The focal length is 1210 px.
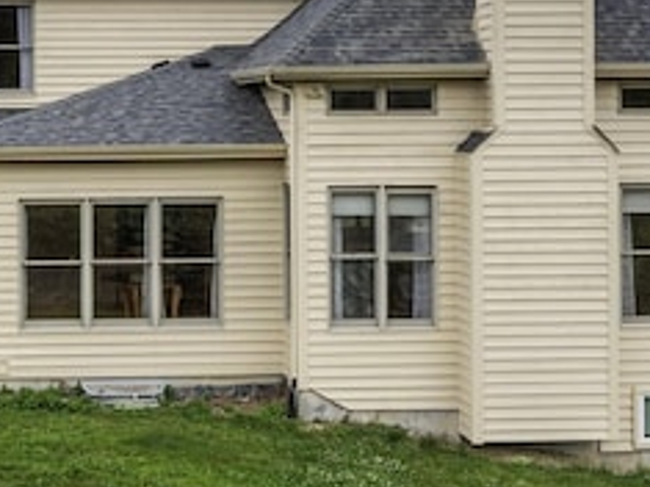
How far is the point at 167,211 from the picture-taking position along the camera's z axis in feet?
50.2

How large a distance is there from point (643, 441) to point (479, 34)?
5.07 m

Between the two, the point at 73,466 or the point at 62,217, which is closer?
the point at 73,466

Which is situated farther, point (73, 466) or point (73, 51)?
point (73, 51)

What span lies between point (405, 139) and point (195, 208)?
280cm

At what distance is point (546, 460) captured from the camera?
14.6 metres

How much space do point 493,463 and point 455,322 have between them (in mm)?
1693

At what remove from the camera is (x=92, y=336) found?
49.6 ft

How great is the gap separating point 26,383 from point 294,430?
136 inches

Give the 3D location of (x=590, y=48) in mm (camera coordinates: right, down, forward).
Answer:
(2949, -2221, 14238)

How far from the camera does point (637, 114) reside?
15.0 meters

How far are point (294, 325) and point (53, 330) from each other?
9.90ft

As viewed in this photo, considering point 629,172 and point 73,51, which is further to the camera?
point 73,51

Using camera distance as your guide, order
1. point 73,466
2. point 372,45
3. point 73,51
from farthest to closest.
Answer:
point 73,51 > point 372,45 > point 73,466

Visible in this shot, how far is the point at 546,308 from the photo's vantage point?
14.5 m

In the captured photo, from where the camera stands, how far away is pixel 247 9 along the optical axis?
61.6ft

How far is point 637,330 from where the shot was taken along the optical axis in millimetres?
15126

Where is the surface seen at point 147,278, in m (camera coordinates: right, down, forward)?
(-2.23, 0.45, 15.29)

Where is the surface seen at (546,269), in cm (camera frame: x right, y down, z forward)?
(244, 27, 1439)

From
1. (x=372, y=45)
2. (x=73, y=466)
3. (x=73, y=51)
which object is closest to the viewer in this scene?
(x=73, y=466)

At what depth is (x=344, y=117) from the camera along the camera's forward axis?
1444cm

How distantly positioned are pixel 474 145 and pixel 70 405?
561 centimetres

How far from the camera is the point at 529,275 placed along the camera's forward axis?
14.4 metres
